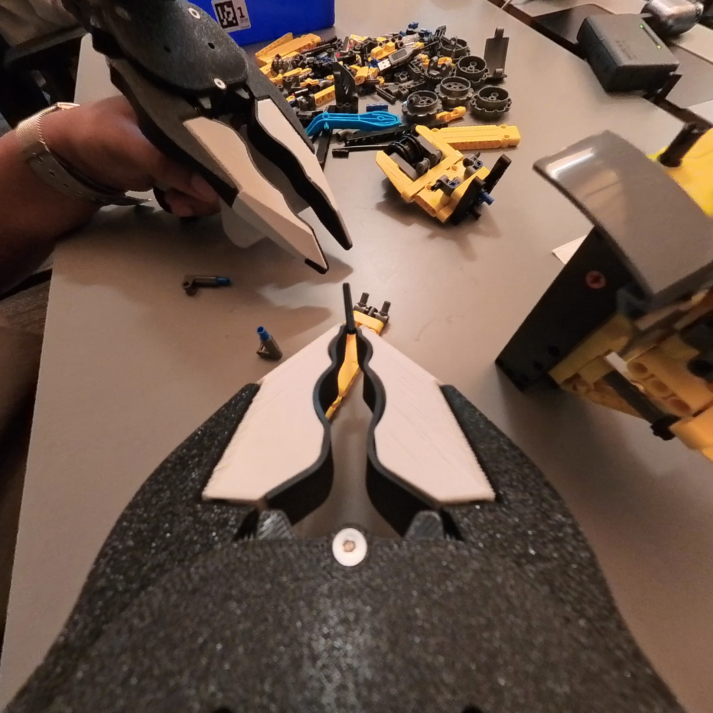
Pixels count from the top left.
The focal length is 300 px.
far object point [565, 161] vs the thin black axle located at [347, 306] = the thin black axle located at [347, 306]
farther of point [625, 506] and point [383, 505] = point [625, 506]
point [210, 188] depth (from camera) = 8 in
camera range to point [295, 94] = 13 in
point [518, 239] distance to camera = 9 in
